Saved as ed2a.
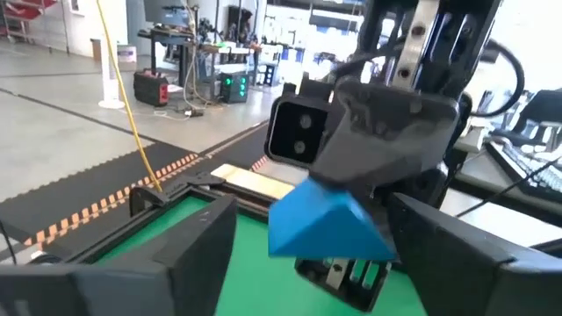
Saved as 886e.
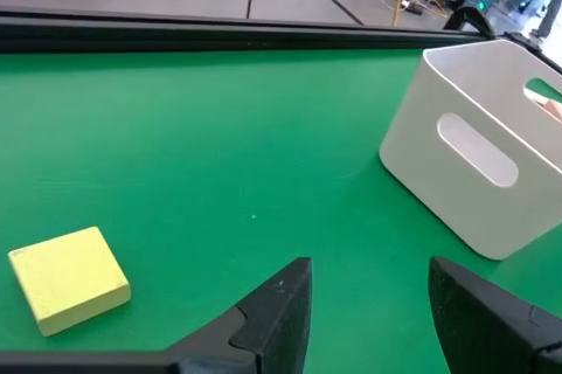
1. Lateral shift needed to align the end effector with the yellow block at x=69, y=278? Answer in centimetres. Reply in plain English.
For the yellow block at x=69, y=278: 10.8 cm left.
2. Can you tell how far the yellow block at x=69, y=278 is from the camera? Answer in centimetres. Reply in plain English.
Approximately 13.8 cm.
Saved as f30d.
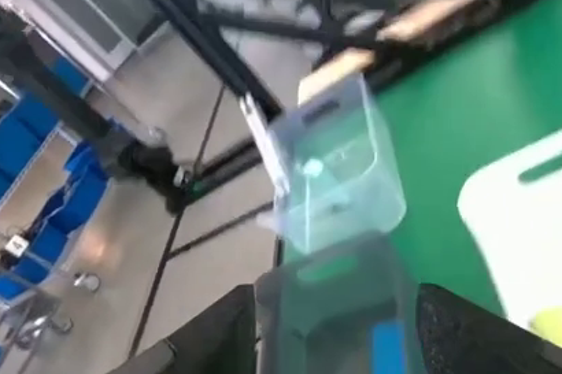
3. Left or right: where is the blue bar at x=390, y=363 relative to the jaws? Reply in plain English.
From what I can see, right.
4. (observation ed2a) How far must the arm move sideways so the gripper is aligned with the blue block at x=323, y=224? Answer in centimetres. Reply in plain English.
Roughly 0.2 cm right for the blue block at x=323, y=224.
